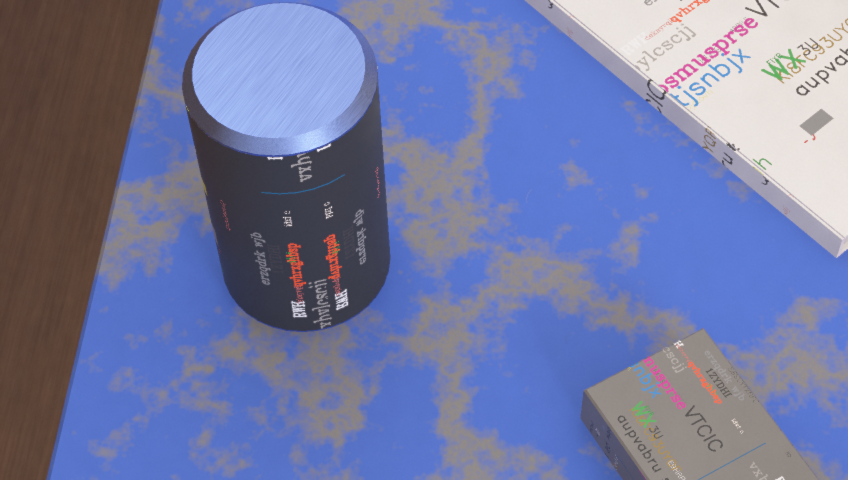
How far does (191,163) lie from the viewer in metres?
0.709

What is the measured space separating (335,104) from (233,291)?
0.389 ft

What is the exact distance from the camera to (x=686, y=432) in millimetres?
611

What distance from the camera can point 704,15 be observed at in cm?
72.9

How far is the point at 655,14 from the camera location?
730 mm

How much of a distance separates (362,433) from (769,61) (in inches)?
9.16

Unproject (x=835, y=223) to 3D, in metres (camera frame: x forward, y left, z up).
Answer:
(0.670, -0.159, 0.006)

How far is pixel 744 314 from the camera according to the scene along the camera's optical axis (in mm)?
664

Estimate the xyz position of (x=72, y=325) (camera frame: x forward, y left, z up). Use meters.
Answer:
(1.509, 0.307, -0.075)

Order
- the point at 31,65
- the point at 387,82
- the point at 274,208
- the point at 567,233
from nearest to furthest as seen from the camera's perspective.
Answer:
the point at 274,208 < the point at 567,233 < the point at 387,82 < the point at 31,65

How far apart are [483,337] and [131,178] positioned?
0.162 m

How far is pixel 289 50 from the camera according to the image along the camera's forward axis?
583 millimetres

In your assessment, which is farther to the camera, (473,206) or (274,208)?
(473,206)

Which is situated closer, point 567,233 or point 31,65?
point 567,233

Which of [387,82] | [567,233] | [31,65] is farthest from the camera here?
[31,65]

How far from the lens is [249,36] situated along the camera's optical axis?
1.926ft

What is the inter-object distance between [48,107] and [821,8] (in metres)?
0.813

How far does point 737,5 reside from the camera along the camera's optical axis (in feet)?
2.400

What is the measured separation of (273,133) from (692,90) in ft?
0.706

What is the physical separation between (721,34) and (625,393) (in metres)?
0.182

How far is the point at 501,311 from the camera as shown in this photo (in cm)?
66.7

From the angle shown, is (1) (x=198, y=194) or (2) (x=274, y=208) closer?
(2) (x=274, y=208)

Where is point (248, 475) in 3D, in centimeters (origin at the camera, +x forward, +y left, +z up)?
(63.1, 6.4, -8.6)
